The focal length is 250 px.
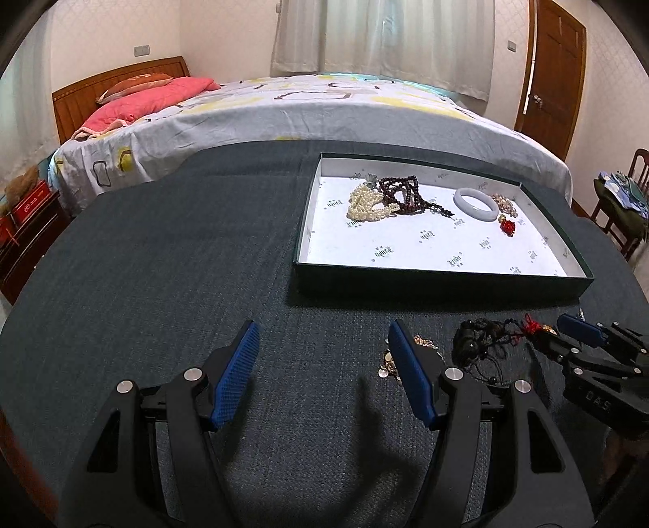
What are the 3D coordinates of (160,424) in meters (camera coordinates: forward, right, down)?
(0.112, -0.108, 0.107)

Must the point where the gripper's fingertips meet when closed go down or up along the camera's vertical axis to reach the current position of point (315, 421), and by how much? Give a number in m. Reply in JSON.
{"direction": "down", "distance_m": 0.059}

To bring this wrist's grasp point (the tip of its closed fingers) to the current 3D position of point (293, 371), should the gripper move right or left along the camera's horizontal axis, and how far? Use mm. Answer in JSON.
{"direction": "left", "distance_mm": 20}

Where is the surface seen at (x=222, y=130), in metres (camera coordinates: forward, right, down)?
(0.527, -0.256, -0.331)

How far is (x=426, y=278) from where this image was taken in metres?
0.17

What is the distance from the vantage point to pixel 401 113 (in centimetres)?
47.2

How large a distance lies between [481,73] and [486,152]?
162.1 cm

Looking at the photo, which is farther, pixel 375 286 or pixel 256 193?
pixel 256 193

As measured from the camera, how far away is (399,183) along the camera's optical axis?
310mm

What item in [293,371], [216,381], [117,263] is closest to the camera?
[216,381]

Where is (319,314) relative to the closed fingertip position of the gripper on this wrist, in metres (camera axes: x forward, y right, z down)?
(0.050, -0.004, 0.003)

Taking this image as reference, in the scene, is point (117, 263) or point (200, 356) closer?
point (200, 356)

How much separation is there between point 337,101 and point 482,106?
1829 mm

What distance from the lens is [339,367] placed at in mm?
152

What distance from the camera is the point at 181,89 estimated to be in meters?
0.96

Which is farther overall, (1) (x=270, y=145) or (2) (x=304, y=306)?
(1) (x=270, y=145)

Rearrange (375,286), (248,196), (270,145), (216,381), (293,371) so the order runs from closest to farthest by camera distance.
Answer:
(216,381)
(293,371)
(375,286)
(248,196)
(270,145)

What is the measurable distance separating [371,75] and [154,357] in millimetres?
1971

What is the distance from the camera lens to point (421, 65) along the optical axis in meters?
1.29

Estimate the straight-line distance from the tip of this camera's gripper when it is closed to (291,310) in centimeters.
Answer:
5.8

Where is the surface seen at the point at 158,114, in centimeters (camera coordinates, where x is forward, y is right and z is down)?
(66.6, -63.0, -56.0)

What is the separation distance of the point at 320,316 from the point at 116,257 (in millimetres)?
252

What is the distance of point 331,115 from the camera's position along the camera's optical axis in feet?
1.63

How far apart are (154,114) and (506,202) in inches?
44.46

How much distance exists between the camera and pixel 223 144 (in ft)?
1.77

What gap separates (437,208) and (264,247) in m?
0.21

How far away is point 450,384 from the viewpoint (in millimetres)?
69
